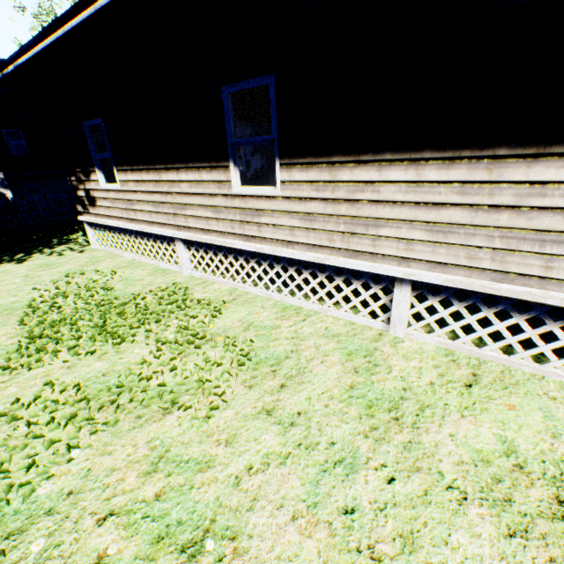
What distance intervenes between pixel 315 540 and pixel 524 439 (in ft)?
7.07

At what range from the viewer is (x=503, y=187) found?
2.90m

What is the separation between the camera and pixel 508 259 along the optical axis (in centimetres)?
309

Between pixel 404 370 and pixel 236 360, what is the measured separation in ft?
7.14

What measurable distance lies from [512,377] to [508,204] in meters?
2.01

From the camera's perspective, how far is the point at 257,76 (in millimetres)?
4008

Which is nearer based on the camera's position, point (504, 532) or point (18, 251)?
point (504, 532)

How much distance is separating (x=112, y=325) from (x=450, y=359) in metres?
5.19

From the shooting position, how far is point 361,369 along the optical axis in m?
3.59

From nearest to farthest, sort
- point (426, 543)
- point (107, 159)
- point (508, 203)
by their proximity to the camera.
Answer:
point (426, 543), point (508, 203), point (107, 159)

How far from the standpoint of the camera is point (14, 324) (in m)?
5.06

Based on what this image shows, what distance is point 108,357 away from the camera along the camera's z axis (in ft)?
13.3

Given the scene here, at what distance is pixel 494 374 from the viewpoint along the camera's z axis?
341cm

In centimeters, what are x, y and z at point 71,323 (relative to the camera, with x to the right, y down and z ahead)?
(-363, 72, 488)

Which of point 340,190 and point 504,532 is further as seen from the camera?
point 340,190

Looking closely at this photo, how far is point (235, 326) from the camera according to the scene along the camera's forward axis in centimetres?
466

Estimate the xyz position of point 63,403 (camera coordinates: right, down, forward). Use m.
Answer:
(-2.53, 1.40, 3.25)

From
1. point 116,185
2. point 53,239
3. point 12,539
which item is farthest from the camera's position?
point 53,239

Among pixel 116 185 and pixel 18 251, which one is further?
pixel 18 251

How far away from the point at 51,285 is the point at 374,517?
310 inches

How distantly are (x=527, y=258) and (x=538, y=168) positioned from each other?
0.90m

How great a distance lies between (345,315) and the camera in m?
4.68

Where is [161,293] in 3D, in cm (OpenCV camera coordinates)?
(-248, 23, 582)
